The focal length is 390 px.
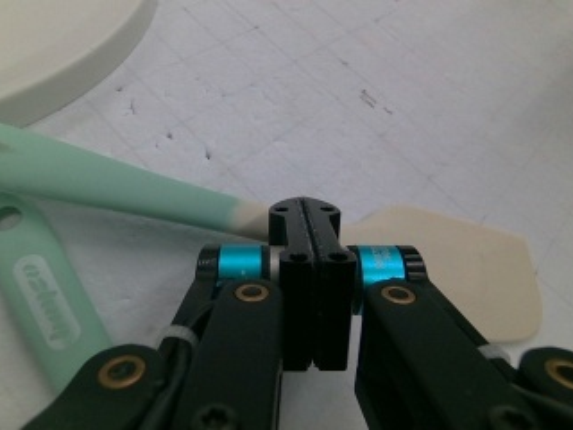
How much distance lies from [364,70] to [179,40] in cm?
7.8

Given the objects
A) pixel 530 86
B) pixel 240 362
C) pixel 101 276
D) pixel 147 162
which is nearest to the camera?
pixel 240 362

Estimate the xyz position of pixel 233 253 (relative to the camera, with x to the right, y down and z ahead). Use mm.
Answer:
(-11, 8, 83)

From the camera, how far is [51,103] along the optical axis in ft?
0.376

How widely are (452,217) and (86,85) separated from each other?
0.437 ft

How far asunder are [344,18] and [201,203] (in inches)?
5.43

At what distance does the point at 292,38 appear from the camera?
0.549 feet

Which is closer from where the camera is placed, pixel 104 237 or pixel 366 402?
pixel 366 402

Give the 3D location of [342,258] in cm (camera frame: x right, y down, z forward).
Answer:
(1.1, 0.9, 7.8)

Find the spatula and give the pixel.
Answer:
[153, 192]

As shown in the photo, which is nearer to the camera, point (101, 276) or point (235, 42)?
point (101, 276)

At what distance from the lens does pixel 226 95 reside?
141mm

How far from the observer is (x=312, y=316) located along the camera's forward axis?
79 mm

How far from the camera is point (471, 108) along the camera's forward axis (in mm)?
177

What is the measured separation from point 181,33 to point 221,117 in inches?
1.75

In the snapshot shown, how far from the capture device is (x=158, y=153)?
12.2 centimetres

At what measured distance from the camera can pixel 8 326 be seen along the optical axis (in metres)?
0.087

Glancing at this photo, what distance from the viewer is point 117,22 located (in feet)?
0.420
